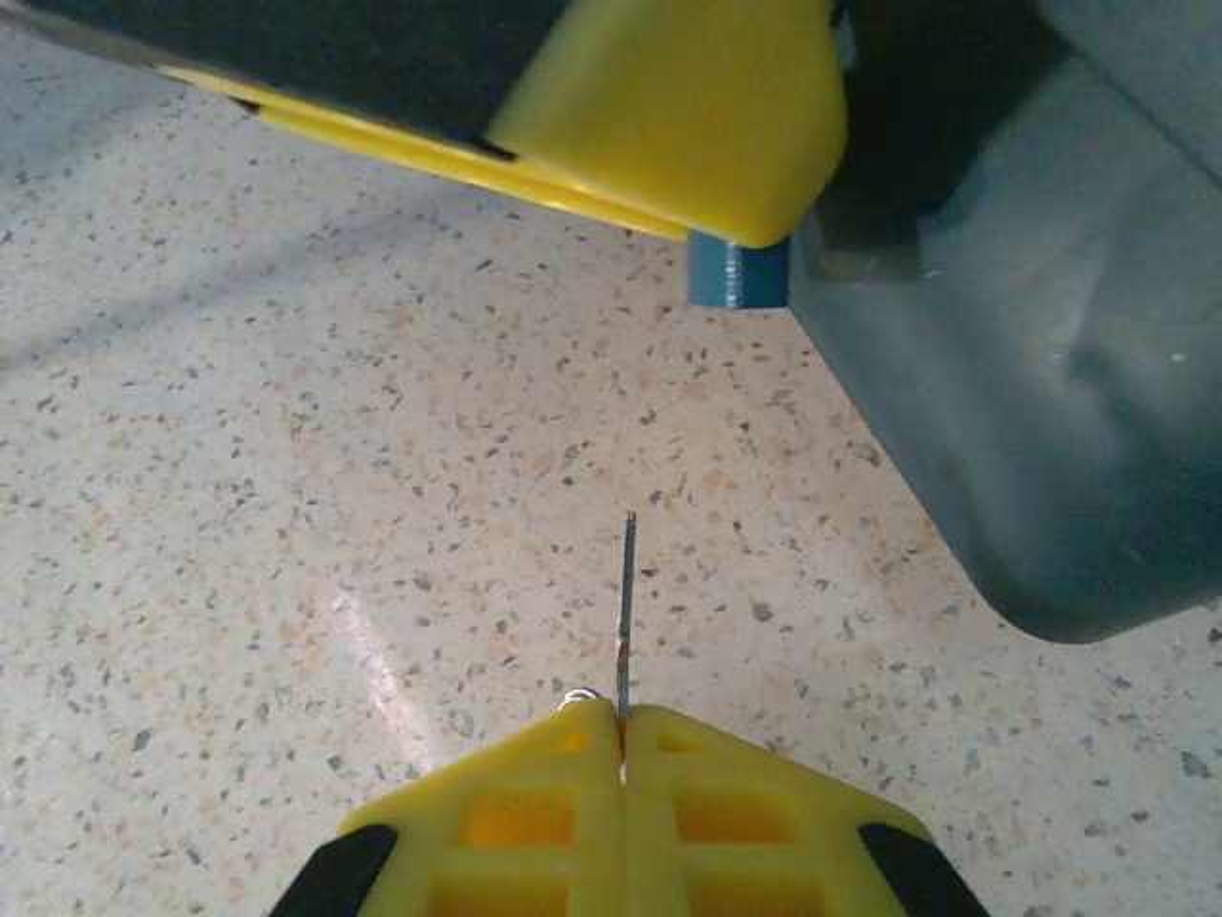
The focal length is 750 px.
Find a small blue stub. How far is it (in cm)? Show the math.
Location: (736, 268)
Endpoints: (688, 268), (787, 273)
Span in the image = sqrt((787 - 688)**2 + (273 - 268)**2) = 99 px
Real span ~ 1.2 cm
Depth = focal length * real span / span in the image = 750 * 1.2 / 99 = 9.1 cm
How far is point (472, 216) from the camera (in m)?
0.19
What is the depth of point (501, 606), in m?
0.15
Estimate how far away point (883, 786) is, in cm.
12.7
